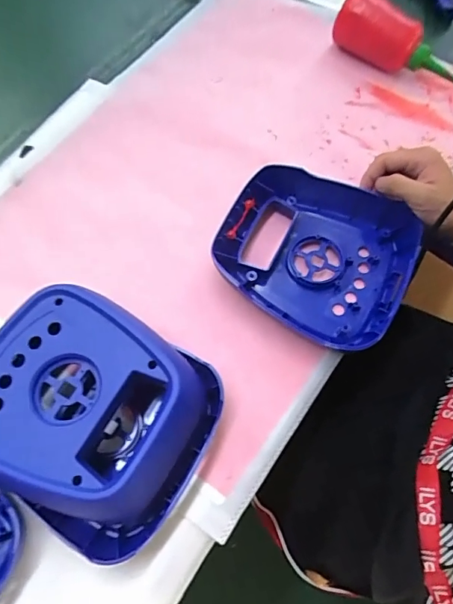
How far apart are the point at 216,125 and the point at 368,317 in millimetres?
284

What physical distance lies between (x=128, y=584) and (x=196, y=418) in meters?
0.136

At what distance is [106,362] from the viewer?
359 mm

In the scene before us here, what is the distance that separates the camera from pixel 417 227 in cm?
45.8

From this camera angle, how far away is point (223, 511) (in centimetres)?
37.8

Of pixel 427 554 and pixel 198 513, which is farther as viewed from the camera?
pixel 427 554

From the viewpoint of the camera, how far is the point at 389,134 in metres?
0.543

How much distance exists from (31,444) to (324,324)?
0.273 metres

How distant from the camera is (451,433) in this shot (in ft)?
1.592

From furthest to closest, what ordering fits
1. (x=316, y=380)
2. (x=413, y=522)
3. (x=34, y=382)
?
1. (x=413, y=522)
2. (x=316, y=380)
3. (x=34, y=382)

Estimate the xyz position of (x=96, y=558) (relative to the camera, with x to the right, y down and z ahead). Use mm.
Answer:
(-95, 186, 333)

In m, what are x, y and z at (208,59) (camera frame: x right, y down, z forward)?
(-0.022, -0.299, 0.570)

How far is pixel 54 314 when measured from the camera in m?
0.377

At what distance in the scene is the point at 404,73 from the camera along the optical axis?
22.70 inches

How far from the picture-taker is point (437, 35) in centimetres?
63.0

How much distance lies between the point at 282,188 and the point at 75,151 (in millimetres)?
228

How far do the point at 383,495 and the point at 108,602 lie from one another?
28.3 cm

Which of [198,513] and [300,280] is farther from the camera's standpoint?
[300,280]

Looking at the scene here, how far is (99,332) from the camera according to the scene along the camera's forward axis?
1.217ft

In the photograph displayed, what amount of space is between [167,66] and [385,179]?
30.0 cm

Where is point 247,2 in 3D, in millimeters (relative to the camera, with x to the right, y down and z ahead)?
(28, -403, 623)

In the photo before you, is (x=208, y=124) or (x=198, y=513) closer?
(x=198, y=513)

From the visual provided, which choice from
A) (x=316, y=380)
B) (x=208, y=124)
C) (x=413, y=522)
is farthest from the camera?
(x=208, y=124)
